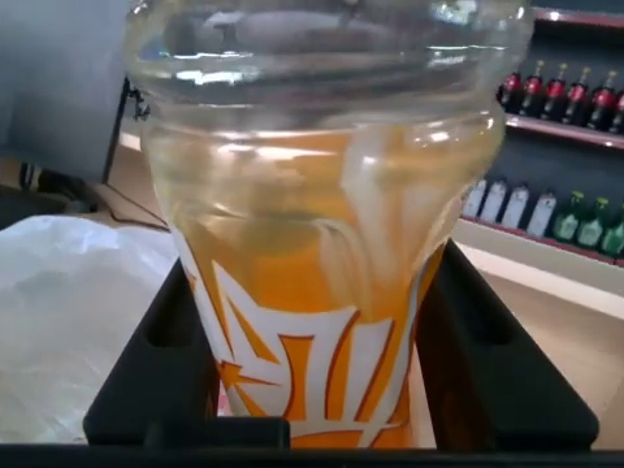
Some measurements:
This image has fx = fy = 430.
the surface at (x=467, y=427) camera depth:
7.4 centimeters.
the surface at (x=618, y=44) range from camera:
175.6 centimeters.
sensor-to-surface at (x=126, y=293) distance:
41.8 centimeters.
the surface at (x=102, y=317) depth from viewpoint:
41.9 centimeters.
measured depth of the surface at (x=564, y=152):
186.0 centimeters.
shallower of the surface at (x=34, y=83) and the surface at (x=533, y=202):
The surface at (x=34, y=83).
